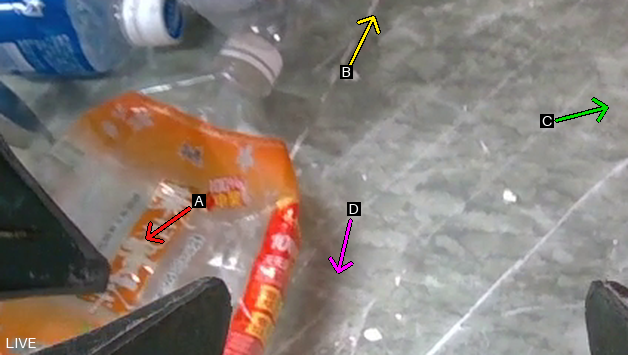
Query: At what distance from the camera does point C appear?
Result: 305 mm
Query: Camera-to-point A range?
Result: 302 mm
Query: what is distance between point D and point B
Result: 147 mm
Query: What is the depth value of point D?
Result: 325 mm
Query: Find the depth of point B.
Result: 370 mm
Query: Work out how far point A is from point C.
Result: 228 mm
